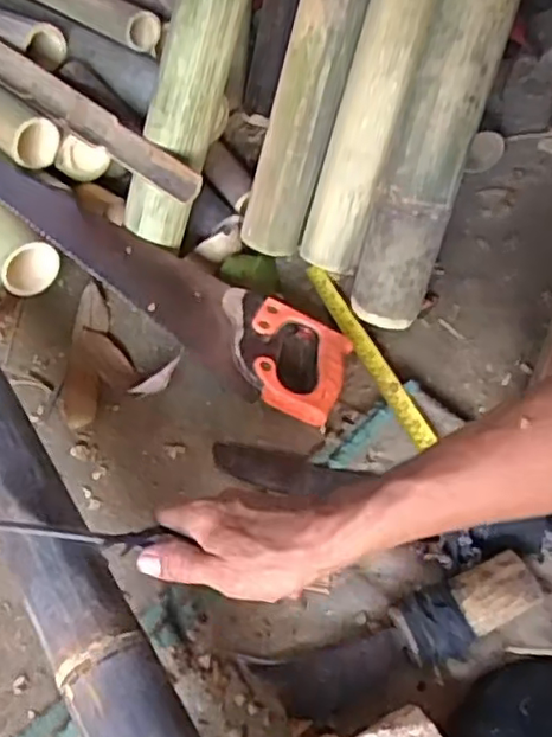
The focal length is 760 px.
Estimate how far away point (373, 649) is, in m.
0.565
